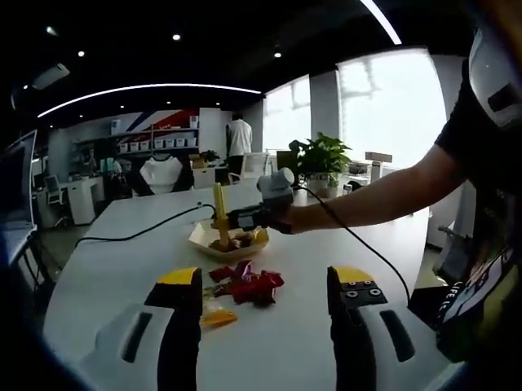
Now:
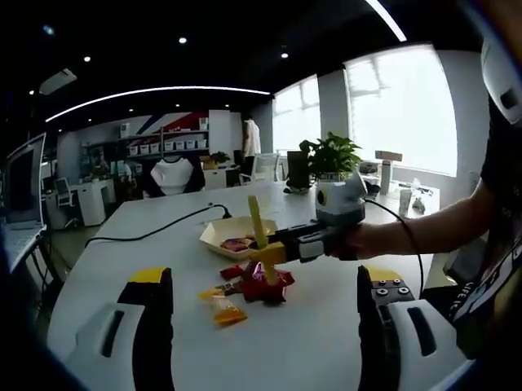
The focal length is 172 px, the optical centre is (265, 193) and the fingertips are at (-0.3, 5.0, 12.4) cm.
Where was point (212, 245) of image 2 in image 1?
[201, 246]
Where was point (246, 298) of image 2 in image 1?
[236, 299]
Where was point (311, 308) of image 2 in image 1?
[300, 309]
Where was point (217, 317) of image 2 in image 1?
[207, 319]
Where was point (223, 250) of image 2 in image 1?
[212, 251]
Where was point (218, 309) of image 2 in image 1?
[208, 311]
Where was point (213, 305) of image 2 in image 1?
[203, 306]
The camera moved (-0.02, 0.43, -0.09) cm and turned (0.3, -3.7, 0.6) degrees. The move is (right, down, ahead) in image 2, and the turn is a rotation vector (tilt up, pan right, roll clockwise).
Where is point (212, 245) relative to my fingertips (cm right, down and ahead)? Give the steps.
In image 1: (201, 246)
Lens distortion: small
With the camera's turn undone = (201, 246) rotated by (-0.3, 3.7, -0.6) degrees = (214, 246)
Shift in x = 214 - 212 = 2 px, too small to triangulate
Depth by eye ≈ 35.8 cm
Right of the camera ≈ -11.9 cm
Down from the camera ≈ 11.6 cm
Offset = (right, down, depth) - fingertips = (-11.9, 11.6, 35.8) - (-0.3, 5.0, 12.4) = (-11.6, 6.6, 23.4) cm
Is that point where the fingertips would close? no
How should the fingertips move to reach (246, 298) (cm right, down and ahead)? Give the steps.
In image 1: (236, 299)
Lens distortion: too large to triangulate
Depth by eye ≈ 23.5 cm
Right of the camera ≈ -3.0 cm
Down from the camera ≈ 16.6 cm
Offset = (right, down, depth) - fingertips = (-3.0, 16.6, 23.5) - (-0.3, 5.0, 12.4) = (-2.7, 11.6, 11.1) cm
Is that point where the fingertips would close? no
